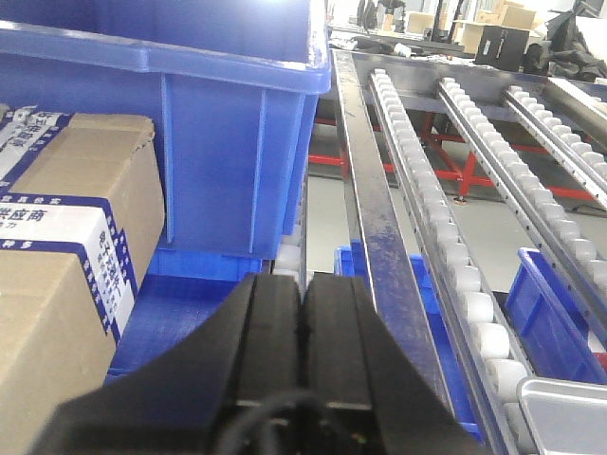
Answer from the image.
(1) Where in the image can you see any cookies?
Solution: can't see any cookies
(2) Compare the depth of point (359, 242) and point (280, 187). Which is farther?
Solution: point (359, 242)
(3) Which is further into the scene, the cardboard box located at (57, 245) or point (467, 379)?
Solution: point (467, 379)
